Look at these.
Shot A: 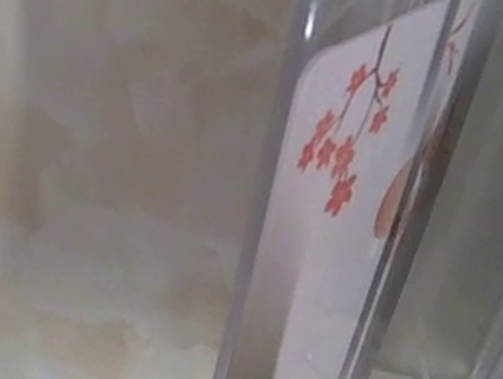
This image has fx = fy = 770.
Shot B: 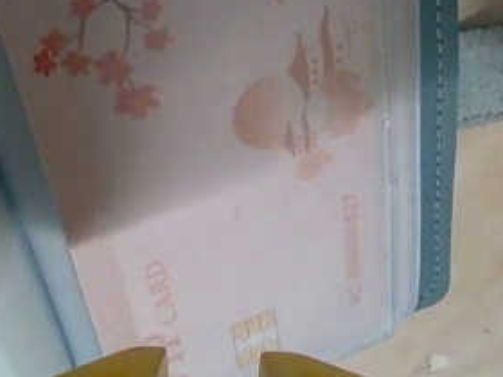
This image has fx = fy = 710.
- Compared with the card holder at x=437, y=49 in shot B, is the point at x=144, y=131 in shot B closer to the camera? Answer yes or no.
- Yes
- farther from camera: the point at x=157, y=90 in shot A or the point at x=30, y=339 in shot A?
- The point at x=30, y=339 in shot A
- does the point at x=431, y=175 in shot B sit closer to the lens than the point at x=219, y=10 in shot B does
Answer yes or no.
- No
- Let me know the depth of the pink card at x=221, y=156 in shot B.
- 11.3 cm
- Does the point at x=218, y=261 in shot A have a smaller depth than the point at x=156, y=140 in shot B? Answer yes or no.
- No
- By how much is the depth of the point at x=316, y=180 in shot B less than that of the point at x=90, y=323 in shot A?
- 5.4 cm
